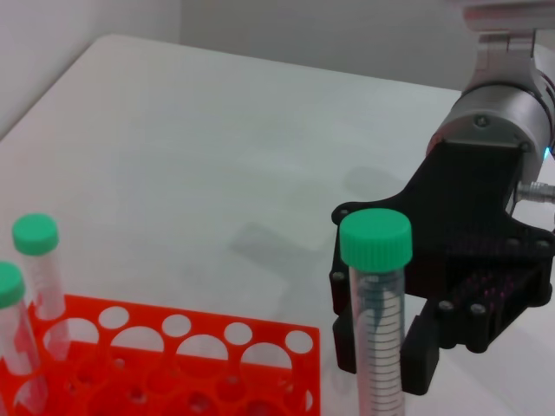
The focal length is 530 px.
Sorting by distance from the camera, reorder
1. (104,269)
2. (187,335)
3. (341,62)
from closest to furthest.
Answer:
(187,335) < (104,269) < (341,62)

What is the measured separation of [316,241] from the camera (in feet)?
1.70

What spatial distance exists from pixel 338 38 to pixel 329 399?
85.7 cm

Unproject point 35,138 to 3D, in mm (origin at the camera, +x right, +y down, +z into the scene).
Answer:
(-260, -79, 587)

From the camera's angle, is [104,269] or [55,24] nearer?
[104,269]

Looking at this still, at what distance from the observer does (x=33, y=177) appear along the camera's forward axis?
21.14 inches

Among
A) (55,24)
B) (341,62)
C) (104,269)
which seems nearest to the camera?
(104,269)

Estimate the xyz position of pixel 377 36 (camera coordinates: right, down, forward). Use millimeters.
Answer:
(214, -352, 1077)

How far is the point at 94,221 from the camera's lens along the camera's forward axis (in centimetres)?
50.0

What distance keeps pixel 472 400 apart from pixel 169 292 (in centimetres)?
25.2

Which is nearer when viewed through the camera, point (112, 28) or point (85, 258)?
point (85, 258)

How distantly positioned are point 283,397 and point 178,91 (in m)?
0.49

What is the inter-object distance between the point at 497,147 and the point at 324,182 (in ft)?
0.92

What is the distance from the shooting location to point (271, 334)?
1.089 ft

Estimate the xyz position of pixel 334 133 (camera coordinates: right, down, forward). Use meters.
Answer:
(0.080, -0.098, 0.675)

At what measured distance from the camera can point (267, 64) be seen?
31.83 inches

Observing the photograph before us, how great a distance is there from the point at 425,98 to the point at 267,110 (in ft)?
0.82

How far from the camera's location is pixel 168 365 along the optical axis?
32.8 centimetres

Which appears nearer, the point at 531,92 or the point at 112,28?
the point at 531,92

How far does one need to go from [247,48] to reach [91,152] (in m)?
0.62

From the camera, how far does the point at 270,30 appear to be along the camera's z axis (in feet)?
3.58

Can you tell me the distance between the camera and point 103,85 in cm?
69.4

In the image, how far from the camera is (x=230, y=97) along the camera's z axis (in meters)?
0.71
